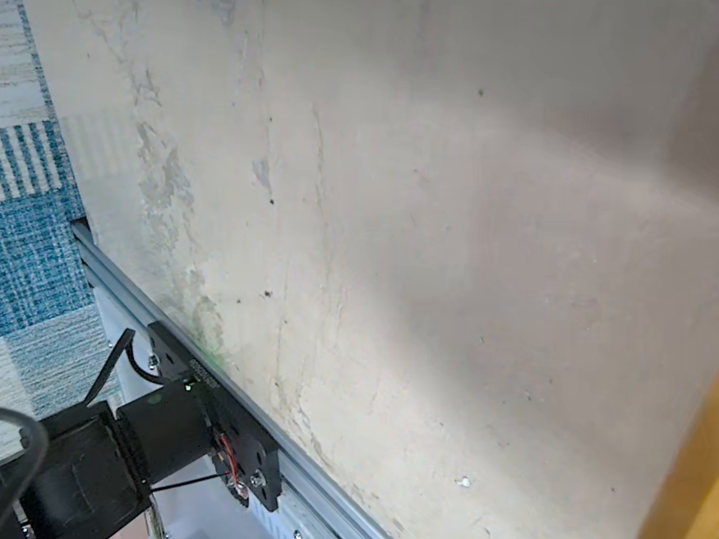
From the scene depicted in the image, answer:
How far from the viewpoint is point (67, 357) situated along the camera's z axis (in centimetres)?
71.9

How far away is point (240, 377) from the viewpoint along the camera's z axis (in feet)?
1.347

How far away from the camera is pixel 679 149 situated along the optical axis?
0.126m

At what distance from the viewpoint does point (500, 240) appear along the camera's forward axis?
17.7 centimetres

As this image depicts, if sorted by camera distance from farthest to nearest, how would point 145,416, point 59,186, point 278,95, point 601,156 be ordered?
point 59,186 > point 145,416 > point 278,95 > point 601,156

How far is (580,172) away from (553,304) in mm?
40

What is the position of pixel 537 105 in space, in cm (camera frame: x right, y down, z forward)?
(5.0, -4.2, 15.2)

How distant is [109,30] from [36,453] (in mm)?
259

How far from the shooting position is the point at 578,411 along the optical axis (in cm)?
17.2

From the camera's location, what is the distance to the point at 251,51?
0.258 m

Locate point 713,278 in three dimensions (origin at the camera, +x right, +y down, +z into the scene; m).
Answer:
(0.086, 0.002, 0.128)

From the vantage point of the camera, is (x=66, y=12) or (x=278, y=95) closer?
(x=278, y=95)

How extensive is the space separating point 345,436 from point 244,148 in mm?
154

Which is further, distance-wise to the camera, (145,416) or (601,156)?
(145,416)

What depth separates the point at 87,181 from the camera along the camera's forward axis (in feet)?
1.839

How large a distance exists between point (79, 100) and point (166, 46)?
0.203m

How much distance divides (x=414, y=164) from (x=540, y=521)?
0.439 feet

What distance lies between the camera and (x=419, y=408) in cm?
24.3

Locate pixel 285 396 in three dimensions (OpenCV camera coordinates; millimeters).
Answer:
(-46, 76, 356)

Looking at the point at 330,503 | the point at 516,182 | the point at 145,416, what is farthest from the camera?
the point at 145,416

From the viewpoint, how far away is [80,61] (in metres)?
0.453

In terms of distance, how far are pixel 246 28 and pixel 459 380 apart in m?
0.170

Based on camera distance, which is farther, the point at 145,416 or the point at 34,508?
the point at 145,416
